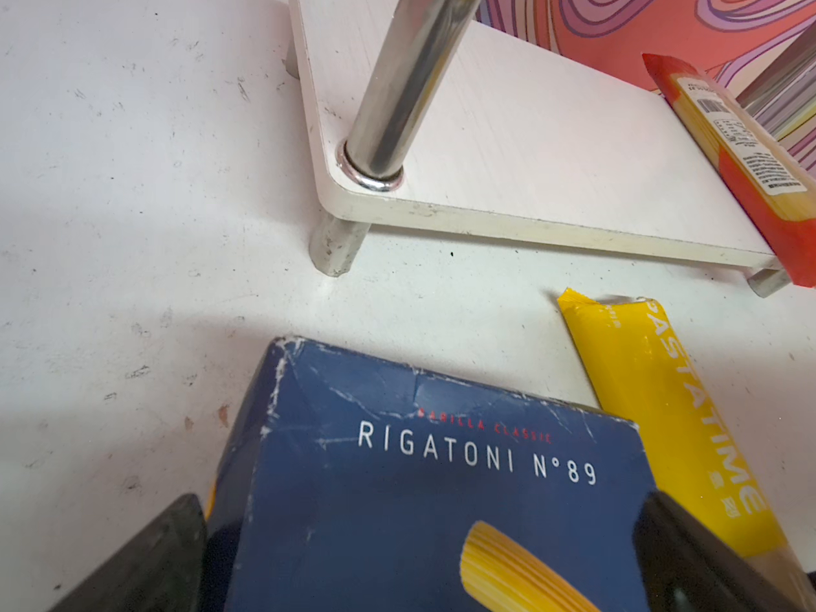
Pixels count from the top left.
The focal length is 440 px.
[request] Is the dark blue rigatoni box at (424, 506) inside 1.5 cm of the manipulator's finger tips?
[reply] No.
